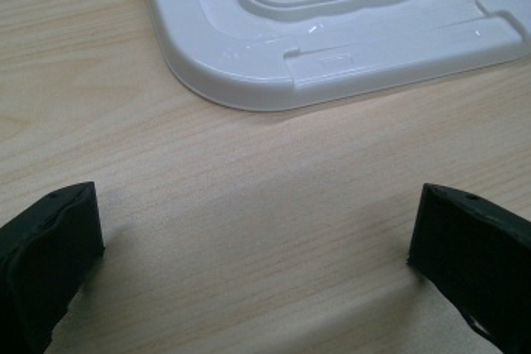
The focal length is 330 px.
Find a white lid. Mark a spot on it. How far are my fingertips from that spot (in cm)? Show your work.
Where the fingertips would meet: at (254, 201), depth ≈ 11.4 cm
White lid: at (327, 45), depth ≈ 12.1 cm
Ahead = object depth − fingertip depth = 12.1 − 11.4 = 0.7 cm
Right of the fingertips ≈ 2.8 cm
Down from the fingertips ≈ -5.8 cm
Straight-line distance = √(ahead² + right² + down²) = √(0.7² + 2.8² + (-5.8)²) = 6.5 cm
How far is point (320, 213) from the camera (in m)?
0.103
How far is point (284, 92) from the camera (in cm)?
11.4
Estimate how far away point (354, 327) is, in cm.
8.9
